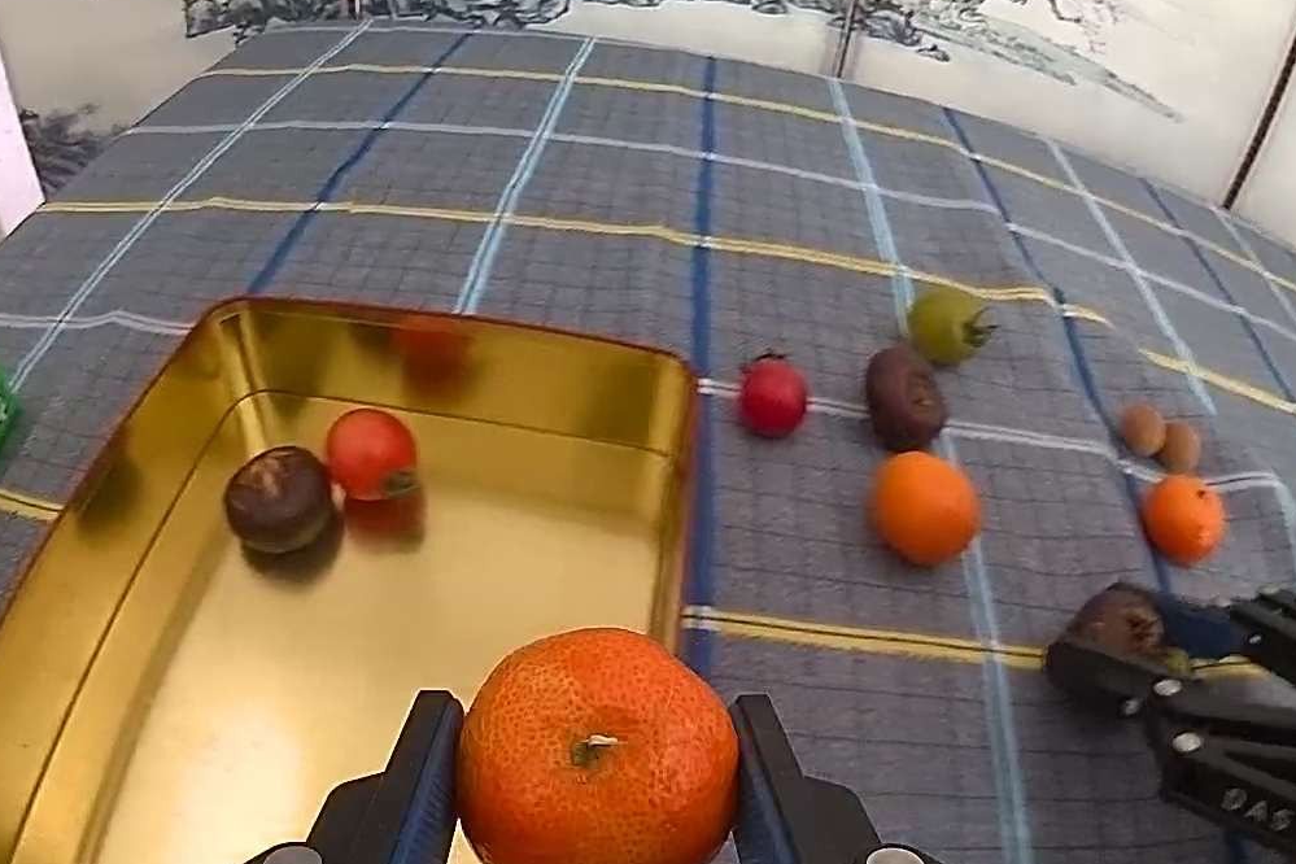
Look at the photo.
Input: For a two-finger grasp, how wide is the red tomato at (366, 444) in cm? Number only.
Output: 3.0
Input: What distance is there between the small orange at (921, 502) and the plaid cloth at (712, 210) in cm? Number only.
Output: 23.2
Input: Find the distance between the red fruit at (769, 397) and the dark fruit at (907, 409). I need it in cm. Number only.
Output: 5.5
